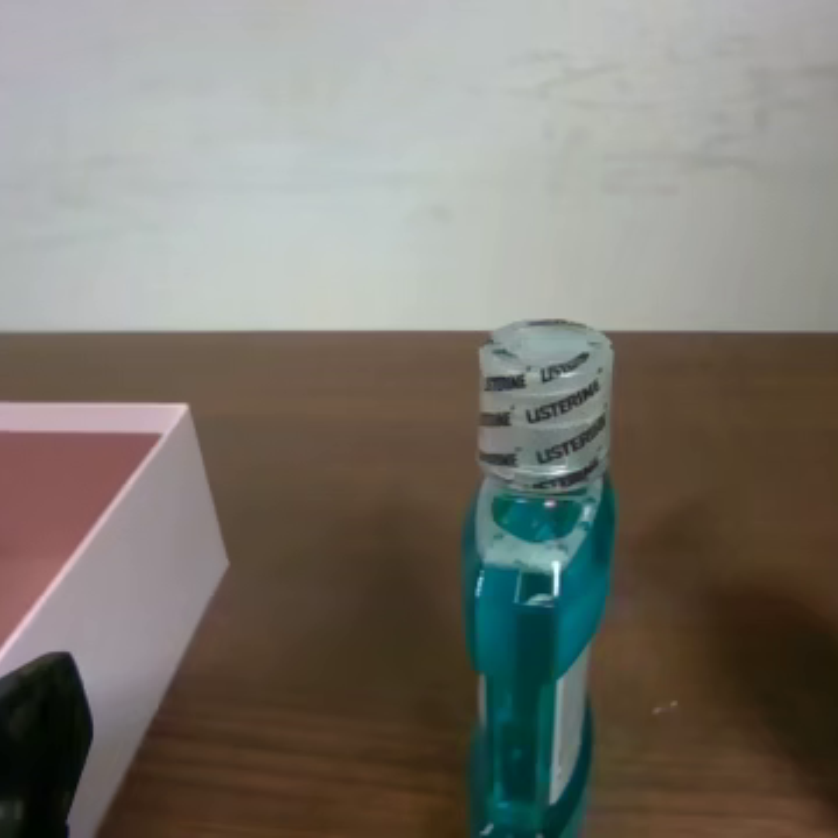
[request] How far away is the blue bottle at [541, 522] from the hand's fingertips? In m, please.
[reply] 0.071 meters
